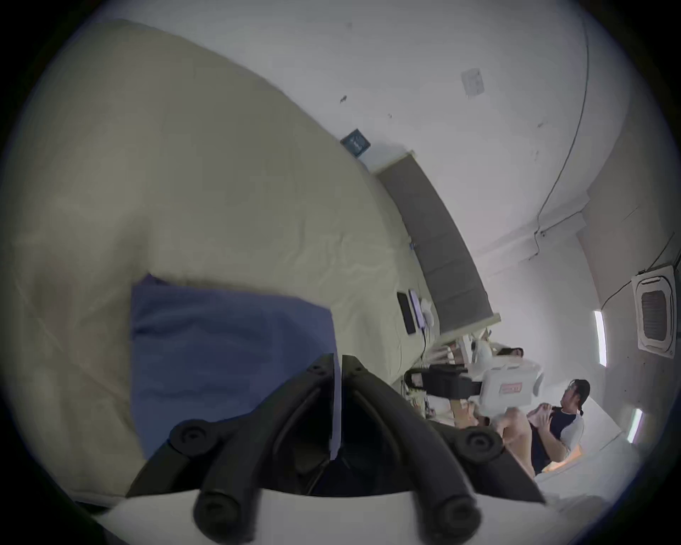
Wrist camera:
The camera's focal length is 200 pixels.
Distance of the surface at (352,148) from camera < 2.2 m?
yep
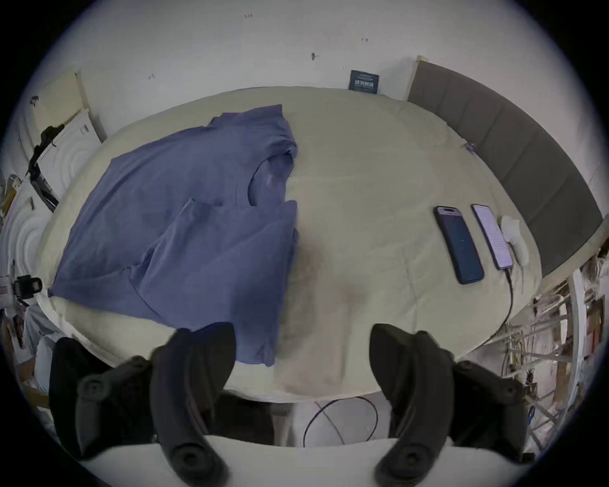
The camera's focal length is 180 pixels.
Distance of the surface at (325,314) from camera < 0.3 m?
yep
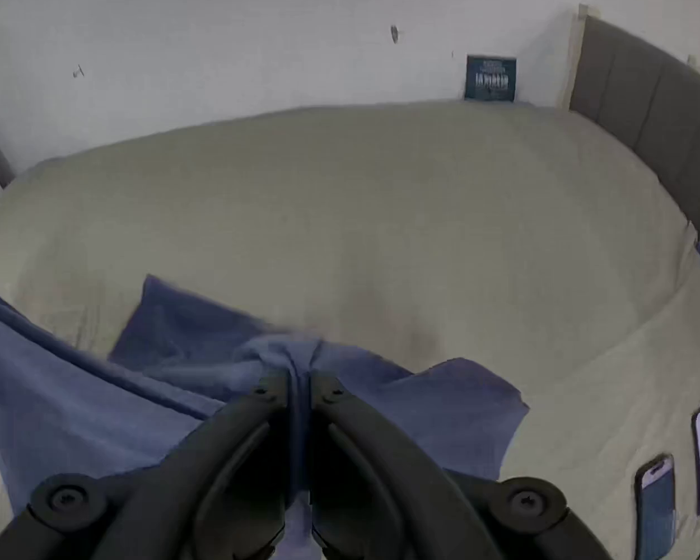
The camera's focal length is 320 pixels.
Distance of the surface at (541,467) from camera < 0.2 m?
nope
